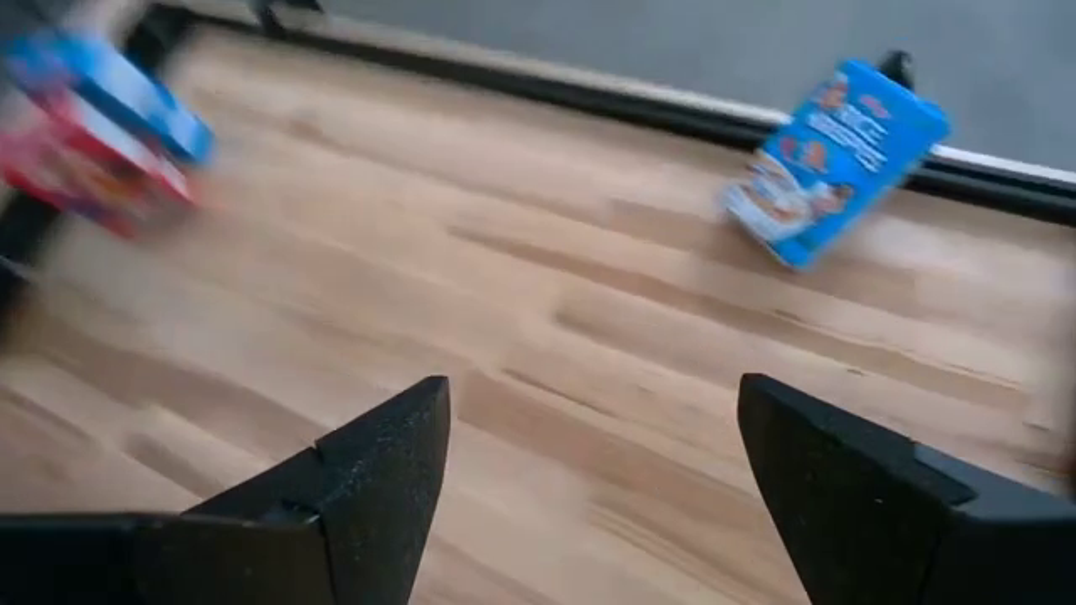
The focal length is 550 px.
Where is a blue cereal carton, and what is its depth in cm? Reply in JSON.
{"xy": [865, 128], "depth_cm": 34.7}
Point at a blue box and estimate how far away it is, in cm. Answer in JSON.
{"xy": [54, 59], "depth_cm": 43.8}
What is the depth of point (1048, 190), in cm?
36.8
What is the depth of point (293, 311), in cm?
46.6
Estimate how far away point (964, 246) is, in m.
0.378
